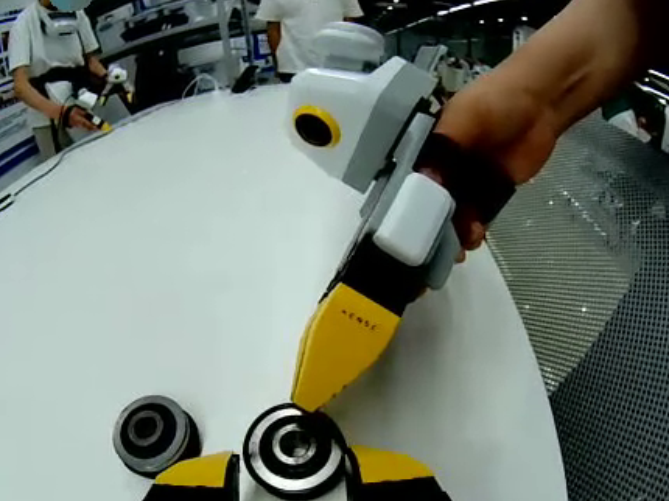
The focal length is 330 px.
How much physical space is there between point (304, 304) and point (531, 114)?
0.189 metres

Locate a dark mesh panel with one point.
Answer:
(655, 324)

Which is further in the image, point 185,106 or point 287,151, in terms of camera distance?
point 185,106

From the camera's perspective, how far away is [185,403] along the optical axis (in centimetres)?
15.3

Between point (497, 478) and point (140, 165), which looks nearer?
point (497, 478)

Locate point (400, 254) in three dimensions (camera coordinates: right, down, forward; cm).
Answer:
(2.4, 0.1, 11.6)

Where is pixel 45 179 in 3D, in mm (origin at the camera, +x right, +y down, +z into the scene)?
(-695, -214, 574)

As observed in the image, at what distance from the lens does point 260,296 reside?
0.226m

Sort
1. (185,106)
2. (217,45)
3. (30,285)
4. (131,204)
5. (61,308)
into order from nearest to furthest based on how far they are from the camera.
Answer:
(61,308) → (30,285) → (131,204) → (185,106) → (217,45)

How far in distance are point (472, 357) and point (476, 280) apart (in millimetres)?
77

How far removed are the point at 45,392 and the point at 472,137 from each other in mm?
301

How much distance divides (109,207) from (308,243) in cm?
29.6

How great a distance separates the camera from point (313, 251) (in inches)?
10.61

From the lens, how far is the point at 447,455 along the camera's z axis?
5.23 inches

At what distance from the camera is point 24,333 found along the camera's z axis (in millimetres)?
184

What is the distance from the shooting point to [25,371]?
0.503ft

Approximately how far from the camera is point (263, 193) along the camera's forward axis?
364 mm

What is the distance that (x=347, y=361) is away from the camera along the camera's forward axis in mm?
114
